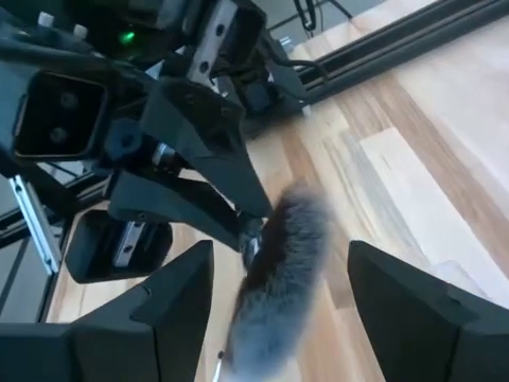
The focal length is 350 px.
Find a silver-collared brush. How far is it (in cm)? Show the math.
Pixel: (276, 293)
Opposite edges: (244, 277), (313, 297)
Size in pixels = sqrt((313 - 244)^2 + (297 - 277)^2) = 72 px
Physical size ≈ 2.3 cm
Distance = focal length * physical size / size in pixels = 350 * 2.3 / 72 = 11.2 cm
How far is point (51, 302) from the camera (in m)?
0.46
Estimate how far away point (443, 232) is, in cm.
29.7
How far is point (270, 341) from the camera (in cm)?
10.1
